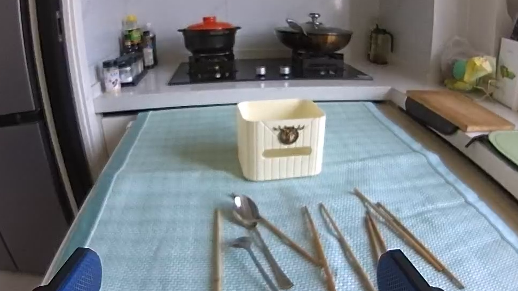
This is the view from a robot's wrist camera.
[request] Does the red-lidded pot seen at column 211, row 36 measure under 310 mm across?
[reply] Yep
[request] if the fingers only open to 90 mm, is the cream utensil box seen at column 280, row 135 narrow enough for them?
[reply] Nope
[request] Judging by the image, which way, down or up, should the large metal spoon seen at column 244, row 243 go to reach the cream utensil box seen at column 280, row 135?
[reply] Up
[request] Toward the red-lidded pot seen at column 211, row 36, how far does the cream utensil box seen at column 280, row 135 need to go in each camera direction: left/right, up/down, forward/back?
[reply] Left 174 mm, up 417 mm and forward 585 mm
